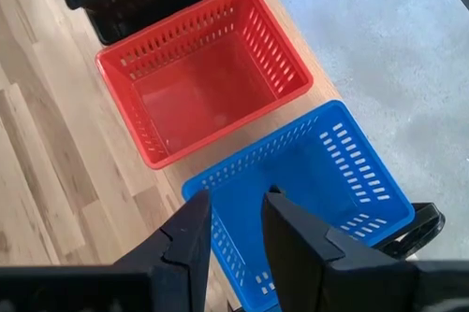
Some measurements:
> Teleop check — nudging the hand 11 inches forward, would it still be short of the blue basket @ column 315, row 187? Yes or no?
No
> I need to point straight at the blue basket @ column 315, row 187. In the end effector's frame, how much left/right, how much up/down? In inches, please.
4 inches right and 3 inches down
